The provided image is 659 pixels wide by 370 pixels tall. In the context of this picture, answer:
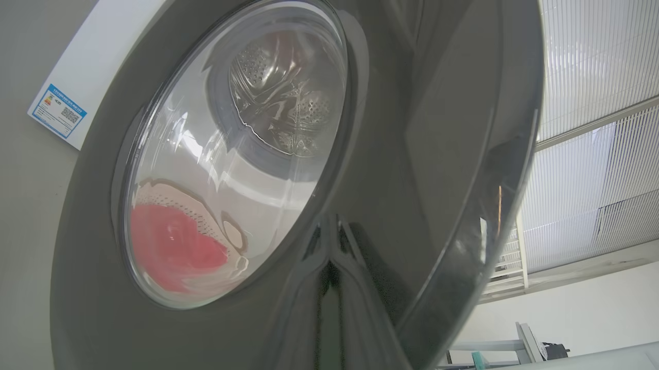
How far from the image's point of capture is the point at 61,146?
1.554ft

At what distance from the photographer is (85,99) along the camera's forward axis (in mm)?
493
